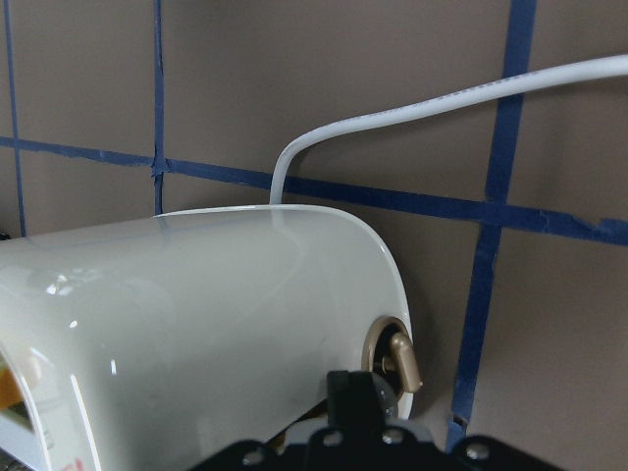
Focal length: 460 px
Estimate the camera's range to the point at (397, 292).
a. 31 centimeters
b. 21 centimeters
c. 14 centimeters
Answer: b. 21 centimeters
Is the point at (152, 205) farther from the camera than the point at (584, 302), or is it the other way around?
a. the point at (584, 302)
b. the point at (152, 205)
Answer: b. the point at (152, 205)
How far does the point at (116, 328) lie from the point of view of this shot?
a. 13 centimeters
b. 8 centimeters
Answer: a. 13 centimeters
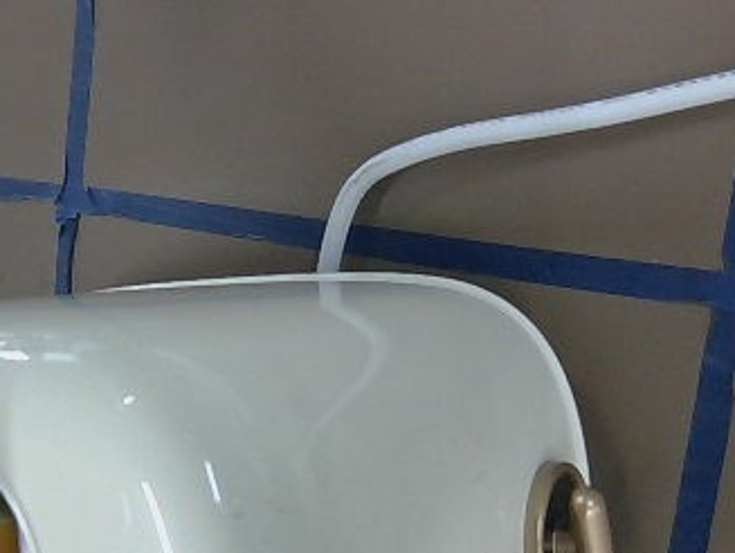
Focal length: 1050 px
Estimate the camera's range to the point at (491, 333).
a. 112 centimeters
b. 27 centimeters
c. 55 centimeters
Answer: b. 27 centimeters
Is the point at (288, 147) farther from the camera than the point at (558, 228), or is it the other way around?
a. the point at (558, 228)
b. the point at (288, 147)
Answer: b. the point at (288, 147)
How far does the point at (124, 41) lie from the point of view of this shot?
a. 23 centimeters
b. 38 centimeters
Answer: b. 38 centimeters
